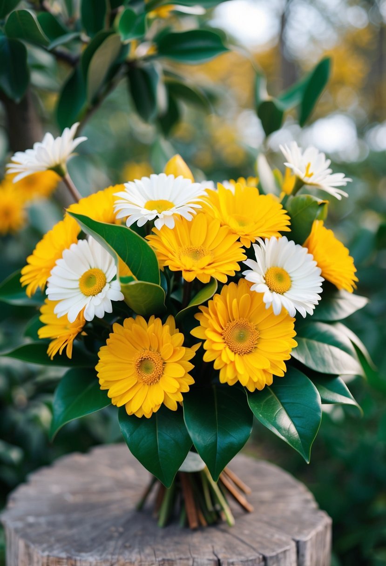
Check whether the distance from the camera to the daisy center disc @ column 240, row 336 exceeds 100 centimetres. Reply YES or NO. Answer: NO
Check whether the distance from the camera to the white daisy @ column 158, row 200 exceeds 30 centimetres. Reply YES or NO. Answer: YES
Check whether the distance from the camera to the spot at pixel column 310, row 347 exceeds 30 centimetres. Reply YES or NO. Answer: YES
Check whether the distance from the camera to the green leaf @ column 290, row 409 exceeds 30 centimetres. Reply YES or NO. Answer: YES
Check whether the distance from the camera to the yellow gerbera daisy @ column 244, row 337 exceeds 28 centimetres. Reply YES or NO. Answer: YES
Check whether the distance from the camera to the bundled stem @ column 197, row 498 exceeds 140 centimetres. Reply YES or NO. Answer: NO
